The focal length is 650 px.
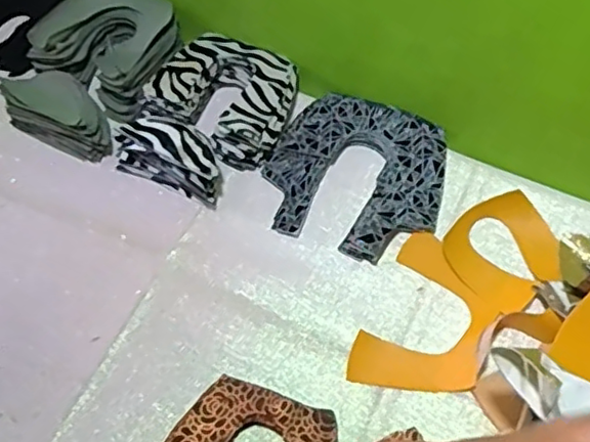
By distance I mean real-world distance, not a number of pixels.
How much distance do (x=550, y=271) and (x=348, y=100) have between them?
299 millimetres

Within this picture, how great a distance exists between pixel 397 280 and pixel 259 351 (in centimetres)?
16.2

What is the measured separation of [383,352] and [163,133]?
328 millimetres

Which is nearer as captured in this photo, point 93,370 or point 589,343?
point 589,343

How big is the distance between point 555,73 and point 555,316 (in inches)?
9.37

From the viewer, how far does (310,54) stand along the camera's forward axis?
2.499 feet

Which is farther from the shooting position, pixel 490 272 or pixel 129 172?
pixel 129 172

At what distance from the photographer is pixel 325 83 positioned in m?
0.790

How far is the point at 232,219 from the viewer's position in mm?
731

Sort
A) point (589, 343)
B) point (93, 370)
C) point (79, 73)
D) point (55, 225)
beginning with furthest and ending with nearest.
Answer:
point (79, 73) → point (55, 225) → point (93, 370) → point (589, 343)

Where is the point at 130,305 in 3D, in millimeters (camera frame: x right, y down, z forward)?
(-167, 86, 682)

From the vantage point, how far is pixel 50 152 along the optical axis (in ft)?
2.563

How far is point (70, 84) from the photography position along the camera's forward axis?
2.408 ft

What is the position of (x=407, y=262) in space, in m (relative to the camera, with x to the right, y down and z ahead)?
(0.122, 0.044, 0.701)

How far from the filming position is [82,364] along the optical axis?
0.656 metres

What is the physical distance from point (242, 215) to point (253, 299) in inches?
4.00

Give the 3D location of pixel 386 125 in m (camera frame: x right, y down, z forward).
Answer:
(0.108, -0.112, 0.750)

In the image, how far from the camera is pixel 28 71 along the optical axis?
32.62 inches

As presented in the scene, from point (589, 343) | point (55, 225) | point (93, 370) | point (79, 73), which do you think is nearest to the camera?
point (589, 343)

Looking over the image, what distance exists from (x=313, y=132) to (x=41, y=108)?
312 mm

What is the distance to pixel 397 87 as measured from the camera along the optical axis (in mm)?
744

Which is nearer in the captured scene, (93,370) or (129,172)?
(93,370)

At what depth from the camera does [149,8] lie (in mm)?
815
